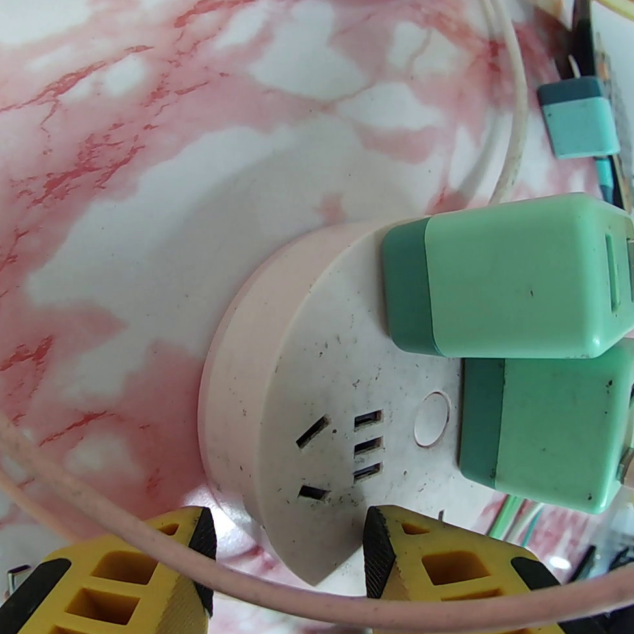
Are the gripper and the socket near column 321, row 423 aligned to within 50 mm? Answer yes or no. Yes
